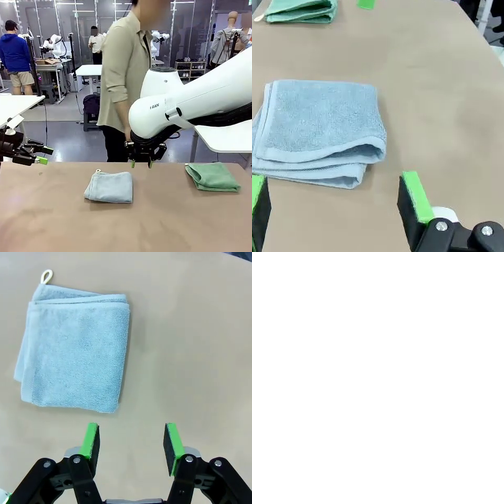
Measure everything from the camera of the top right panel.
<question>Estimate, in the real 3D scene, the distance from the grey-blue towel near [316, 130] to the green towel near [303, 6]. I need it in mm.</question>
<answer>About 396 mm, straight-line.</answer>
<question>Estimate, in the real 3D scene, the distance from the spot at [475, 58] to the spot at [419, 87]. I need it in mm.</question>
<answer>About 198 mm, straight-line.</answer>
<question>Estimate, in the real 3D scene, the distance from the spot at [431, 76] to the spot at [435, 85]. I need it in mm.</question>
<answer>About 27 mm, straight-line.</answer>
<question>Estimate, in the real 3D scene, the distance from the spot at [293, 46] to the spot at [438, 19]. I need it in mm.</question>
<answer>About 407 mm, straight-line.</answer>
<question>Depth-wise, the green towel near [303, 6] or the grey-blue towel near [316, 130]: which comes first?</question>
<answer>The grey-blue towel is closer to the camera.</answer>
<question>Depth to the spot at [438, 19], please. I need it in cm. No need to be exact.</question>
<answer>It's 76 cm away.</answer>
